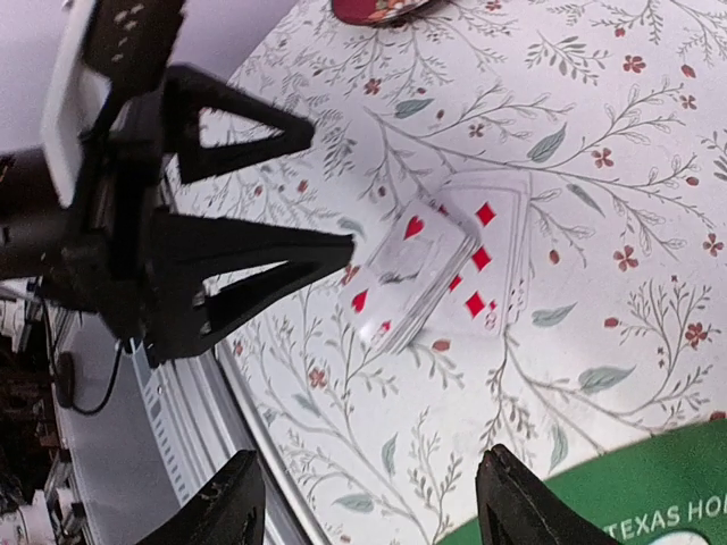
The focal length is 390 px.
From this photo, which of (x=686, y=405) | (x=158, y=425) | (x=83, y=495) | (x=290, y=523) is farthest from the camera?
(x=83, y=495)

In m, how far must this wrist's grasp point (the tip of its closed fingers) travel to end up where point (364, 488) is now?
0.165

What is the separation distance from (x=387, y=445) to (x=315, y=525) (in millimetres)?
93

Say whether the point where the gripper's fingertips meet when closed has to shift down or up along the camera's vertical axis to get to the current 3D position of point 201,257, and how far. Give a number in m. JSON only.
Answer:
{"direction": "up", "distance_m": 0.056}

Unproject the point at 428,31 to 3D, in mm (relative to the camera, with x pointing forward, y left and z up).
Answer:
(286, -54, 205)

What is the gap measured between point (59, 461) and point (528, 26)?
942 millimetres

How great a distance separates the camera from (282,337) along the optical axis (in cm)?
29.5

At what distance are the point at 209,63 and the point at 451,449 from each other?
0.549 metres

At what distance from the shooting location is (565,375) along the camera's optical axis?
0.185 metres

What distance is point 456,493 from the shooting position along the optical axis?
0.199 meters

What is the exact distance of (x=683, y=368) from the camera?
0.149 meters

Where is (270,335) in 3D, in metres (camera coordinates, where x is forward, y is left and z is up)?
(0.302, 0.076, -0.052)

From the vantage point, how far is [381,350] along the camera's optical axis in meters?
0.224

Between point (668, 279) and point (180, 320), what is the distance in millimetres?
229

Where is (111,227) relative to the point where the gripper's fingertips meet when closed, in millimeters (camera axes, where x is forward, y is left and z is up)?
(15, 84, 66)

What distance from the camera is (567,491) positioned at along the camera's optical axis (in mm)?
166

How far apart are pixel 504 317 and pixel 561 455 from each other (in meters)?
0.085

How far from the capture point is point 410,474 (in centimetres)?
21.7

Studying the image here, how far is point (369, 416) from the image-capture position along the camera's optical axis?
0.792ft

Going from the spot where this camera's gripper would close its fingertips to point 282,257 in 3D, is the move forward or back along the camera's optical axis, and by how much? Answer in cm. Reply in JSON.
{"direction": "forward", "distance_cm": 3.3}

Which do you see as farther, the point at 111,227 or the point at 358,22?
the point at 358,22

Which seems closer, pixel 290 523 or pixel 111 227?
pixel 111 227

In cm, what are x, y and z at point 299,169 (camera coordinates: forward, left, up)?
(32.7, 5.7, 8.8)

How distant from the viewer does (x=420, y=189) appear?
0.846 feet

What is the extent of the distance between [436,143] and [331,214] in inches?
3.78

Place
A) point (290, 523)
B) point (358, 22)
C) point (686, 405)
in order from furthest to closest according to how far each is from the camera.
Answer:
point (358, 22) > point (290, 523) > point (686, 405)

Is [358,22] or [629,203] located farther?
[358,22]
